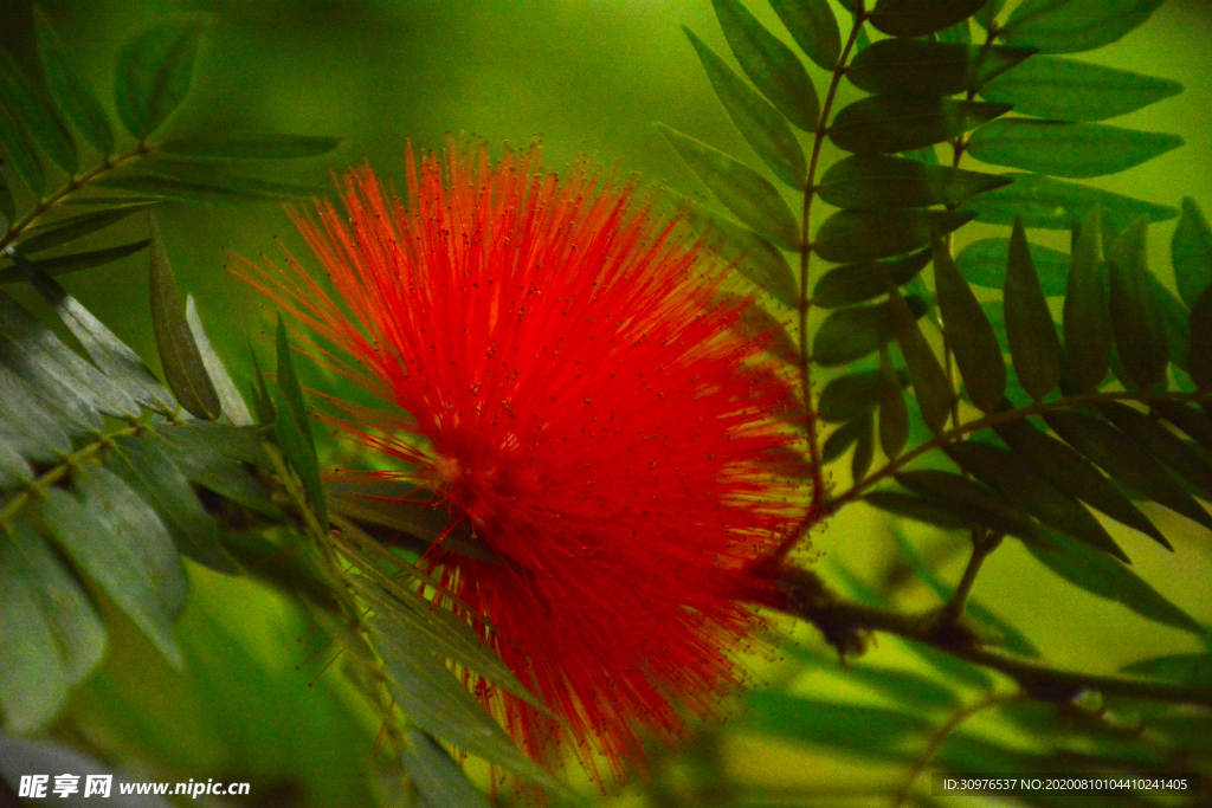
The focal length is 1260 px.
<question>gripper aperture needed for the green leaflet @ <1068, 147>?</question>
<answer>0.7 cm</answer>
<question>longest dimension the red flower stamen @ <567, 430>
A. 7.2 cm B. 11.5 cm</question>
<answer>A</answer>
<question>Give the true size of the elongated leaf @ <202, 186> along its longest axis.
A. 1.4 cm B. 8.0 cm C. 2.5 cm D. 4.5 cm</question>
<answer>C</answer>
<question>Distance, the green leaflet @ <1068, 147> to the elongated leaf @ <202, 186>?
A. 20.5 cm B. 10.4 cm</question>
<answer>B</answer>
